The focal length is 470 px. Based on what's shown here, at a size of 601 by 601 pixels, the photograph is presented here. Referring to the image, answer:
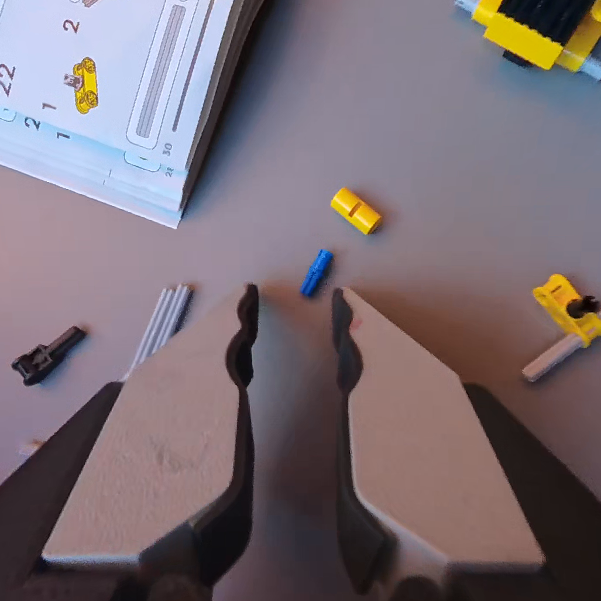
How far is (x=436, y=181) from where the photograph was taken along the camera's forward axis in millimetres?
165

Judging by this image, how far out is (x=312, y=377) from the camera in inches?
5.97

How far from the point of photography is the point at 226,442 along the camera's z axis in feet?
0.260

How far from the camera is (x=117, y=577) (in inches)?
2.33

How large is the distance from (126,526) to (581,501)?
0.067 meters

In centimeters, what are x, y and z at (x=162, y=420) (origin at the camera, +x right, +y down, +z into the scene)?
(-2.5, 2.2, 8.4)

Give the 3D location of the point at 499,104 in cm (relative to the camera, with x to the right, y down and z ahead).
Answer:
(6.9, -6.7, 17.0)

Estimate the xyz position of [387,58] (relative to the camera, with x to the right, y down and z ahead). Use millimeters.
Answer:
(31, -86, 176)

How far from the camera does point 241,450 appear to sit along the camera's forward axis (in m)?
0.078

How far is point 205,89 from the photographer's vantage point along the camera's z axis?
15.2cm

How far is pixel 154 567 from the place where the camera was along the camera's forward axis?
2.39 inches

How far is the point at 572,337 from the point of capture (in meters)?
0.145

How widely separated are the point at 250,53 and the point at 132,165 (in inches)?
2.40

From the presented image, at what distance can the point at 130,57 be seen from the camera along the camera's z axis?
0.154 m

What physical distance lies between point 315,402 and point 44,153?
128 millimetres
